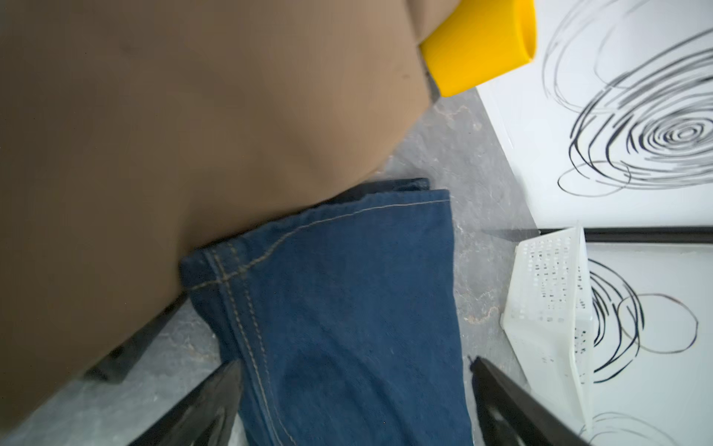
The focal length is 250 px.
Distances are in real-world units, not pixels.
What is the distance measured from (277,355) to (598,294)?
817mm

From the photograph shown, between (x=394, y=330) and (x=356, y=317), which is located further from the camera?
(x=394, y=330)

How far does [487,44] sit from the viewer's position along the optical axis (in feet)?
0.75

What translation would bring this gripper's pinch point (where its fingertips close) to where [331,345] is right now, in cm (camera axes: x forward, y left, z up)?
(7.3, 1.6, -2.6)

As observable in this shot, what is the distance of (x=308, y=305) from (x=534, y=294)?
45.2 cm

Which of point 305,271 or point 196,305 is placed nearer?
point 196,305

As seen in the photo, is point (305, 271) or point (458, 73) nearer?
point (305, 271)

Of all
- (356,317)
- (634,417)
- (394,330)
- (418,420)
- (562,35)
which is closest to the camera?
(356,317)

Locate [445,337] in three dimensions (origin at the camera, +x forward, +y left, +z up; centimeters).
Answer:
(27.9, -10.2, -11.9)

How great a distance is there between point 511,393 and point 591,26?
0.46 meters

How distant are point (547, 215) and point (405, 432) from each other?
659mm

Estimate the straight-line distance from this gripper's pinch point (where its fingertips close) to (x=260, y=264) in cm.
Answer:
7.0

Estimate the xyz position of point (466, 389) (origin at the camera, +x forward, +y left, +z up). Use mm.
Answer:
(355, -160, -221)

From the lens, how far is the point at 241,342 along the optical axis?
0.13 meters

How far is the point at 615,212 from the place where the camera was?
0.56 m

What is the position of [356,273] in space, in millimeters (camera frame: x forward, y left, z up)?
(185, -2, -34)

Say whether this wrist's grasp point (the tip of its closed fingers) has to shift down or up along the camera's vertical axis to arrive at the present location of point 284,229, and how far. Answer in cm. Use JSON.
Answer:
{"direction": "up", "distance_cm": 4.7}

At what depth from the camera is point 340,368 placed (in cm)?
17.3

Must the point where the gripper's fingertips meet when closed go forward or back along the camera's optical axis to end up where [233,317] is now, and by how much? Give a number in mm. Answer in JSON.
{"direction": "forward", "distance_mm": 27}

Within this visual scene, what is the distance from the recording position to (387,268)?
8.24 inches

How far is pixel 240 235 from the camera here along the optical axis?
0.12 meters

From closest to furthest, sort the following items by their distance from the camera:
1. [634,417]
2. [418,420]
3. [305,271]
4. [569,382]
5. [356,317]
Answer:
[305,271] < [356,317] < [418,420] < [569,382] < [634,417]

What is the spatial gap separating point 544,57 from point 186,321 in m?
0.52

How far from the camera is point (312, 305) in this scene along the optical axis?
6.27 inches

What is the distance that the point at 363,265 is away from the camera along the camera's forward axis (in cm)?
18.9

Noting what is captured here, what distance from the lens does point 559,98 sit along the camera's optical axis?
409mm

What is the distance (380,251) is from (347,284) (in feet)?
0.13
